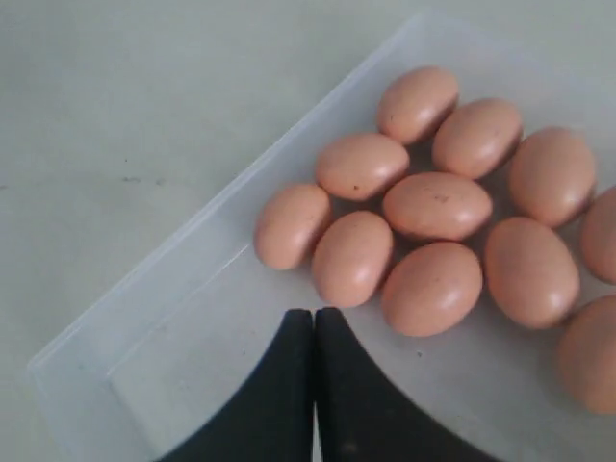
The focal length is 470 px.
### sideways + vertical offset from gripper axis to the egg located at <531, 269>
106 millimeters right and 31 millimeters down.

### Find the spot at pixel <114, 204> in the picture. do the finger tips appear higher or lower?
Lower.

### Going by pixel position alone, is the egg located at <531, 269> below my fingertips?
No.

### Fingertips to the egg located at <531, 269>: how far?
150 millimeters.

